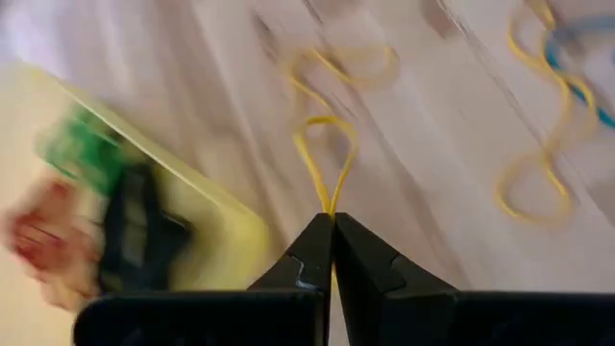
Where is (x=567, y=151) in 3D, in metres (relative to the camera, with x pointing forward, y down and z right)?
(0.187, -0.015, 0.157)

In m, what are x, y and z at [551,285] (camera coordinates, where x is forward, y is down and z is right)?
(0.179, 0.064, 0.140)

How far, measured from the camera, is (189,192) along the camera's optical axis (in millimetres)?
258

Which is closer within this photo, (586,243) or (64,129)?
(586,243)

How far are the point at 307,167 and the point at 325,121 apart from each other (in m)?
0.037

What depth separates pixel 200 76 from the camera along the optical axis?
0.274m

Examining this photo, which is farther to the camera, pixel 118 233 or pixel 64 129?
pixel 64 129

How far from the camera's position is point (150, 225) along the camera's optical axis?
241 mm

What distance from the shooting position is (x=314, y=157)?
0.761 feet

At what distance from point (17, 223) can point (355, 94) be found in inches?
13.73

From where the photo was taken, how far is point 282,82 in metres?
0.249

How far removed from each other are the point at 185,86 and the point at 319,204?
0.164 m

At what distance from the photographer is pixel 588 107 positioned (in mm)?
187

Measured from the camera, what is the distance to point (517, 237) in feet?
0.614

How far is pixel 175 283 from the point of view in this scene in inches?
9.66

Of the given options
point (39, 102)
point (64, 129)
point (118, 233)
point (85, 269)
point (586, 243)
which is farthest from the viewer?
point (39, 102)

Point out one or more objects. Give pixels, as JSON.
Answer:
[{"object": "yellow rubber band", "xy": [326, 155]}]

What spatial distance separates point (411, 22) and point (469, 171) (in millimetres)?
116
